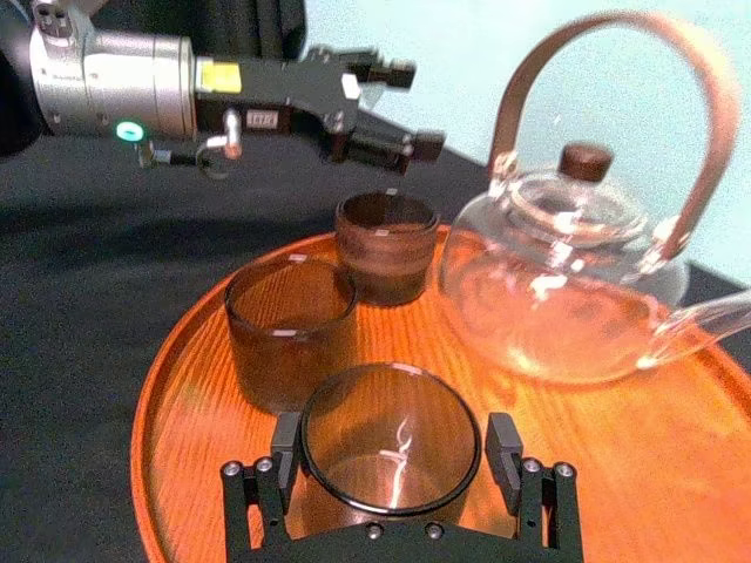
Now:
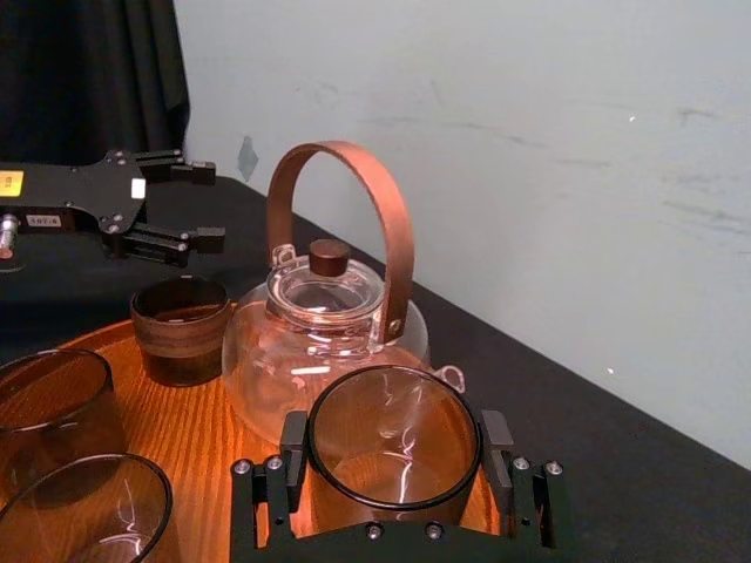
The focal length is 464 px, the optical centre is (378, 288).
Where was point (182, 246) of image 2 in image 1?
[408, 150]
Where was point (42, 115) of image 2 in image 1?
hidden
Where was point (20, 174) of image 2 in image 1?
[236, 67]
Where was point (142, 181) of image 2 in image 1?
[353, 78]
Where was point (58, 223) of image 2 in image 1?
[274, 123]
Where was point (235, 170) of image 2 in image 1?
hidden
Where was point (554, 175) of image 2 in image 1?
out of view
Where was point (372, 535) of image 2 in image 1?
on the gripper
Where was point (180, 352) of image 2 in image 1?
[392, 268]
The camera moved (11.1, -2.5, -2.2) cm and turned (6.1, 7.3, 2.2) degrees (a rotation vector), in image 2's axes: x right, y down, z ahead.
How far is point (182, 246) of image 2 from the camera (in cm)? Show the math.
Same point in image 1: (408, 150)
Lens distortion: small
Corrected for the turn = (408, 150) rotated by (-6.1, -7.3, -2.2) degrees = (344, 202)
Parallax in x = 344 - 182 = 162 px
Pixels from centre = 344 - 378 = -34 px
Depth = (focal length × move right - pixels from centre × move ahead) / parallax = (464 × 11.1 - (-34) × (-2.2)) / 162 = (5150.4 - 74.8) / 162 = 5075.6 / 162 = 31.3 cm
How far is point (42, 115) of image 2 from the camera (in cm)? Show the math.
Same point in image 1: hidden, so can't triangulate
Estimated depth ≈ 84.0 cm
